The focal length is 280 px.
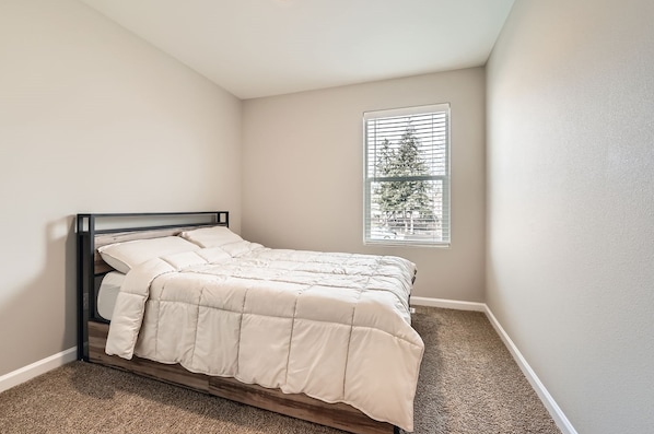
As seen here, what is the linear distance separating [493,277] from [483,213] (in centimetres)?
69

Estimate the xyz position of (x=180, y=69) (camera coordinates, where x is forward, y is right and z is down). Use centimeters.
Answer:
(287, -152, -154)

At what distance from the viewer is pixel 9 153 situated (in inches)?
65.8

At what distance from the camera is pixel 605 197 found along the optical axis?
1133 mm

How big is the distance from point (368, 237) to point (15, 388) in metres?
3.05

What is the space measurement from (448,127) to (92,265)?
350 centimetres

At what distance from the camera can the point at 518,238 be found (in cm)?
206

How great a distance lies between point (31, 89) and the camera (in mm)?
1761

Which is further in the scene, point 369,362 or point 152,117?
point 152,117

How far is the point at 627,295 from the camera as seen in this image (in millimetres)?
1014

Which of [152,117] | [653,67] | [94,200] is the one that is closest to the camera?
[653,67]

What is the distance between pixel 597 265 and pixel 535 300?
0.71 m

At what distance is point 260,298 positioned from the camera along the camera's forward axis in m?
1.54

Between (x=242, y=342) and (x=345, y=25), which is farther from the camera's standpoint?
(x=345, y=25)

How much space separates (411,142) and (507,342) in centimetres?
216

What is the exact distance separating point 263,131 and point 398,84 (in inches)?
71.7

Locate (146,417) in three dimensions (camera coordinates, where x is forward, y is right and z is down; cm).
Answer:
(147, -95, 105)

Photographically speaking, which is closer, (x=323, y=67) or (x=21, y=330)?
(x=21, y=330)

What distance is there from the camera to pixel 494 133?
8.70 feet

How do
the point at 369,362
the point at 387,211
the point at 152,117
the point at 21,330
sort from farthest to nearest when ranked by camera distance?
the point at 387,211 → the point at 152,117 → the point at 21,330 → the point at 369,362

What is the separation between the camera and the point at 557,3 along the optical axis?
1.49 meters

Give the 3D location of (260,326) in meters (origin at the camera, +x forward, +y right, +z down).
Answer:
(1.50, -0.35, 0.58)

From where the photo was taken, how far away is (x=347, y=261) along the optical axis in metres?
2.41
